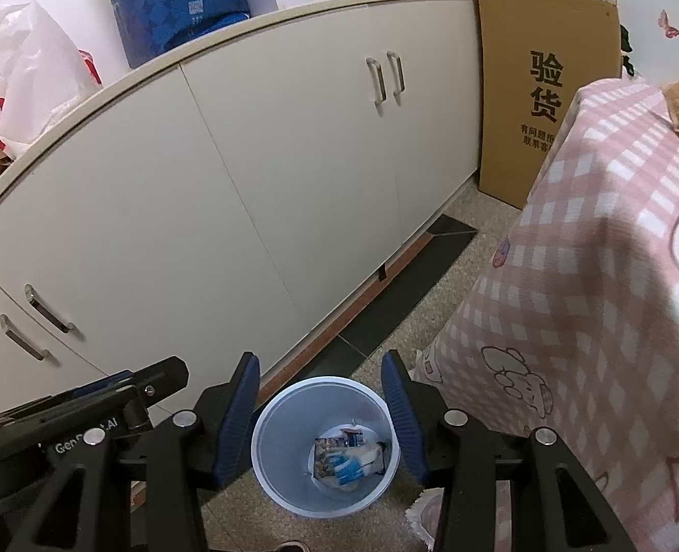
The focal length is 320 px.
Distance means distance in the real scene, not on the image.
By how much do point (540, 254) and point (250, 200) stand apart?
456 mm

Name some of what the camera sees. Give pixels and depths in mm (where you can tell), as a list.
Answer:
- trash [344, 460]: 617 mm
- flat cardboard box [523, 81]: 712 mm
- blue pack [179, 8]
- pale blue bin [267, 454]: 494 mm
- white cabinets [215, 193]: 447 mm
- pink checked cloth [626, 269]

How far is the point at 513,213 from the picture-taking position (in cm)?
104.9

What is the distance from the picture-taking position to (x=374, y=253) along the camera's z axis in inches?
33.96

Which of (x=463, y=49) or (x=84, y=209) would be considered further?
(x=463, y=49)

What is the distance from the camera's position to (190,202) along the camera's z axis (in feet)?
1.38

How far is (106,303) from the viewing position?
14.99 inches

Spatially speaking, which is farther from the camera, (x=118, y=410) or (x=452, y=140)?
(x=452, y=140)

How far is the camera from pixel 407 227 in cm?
92.9

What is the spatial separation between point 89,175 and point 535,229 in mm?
454

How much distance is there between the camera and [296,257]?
0.65 metres

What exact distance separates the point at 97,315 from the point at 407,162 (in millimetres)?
758

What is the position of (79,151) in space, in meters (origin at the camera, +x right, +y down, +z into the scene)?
(-0.314, -0.154, 0.264)

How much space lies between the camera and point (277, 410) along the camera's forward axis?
20.79 inches

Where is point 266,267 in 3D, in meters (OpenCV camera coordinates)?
(-0.141, -0.017, 0.601)

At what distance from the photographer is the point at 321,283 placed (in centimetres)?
75.6

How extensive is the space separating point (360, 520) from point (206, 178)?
2.461 ft

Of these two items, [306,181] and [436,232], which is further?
[436,232]
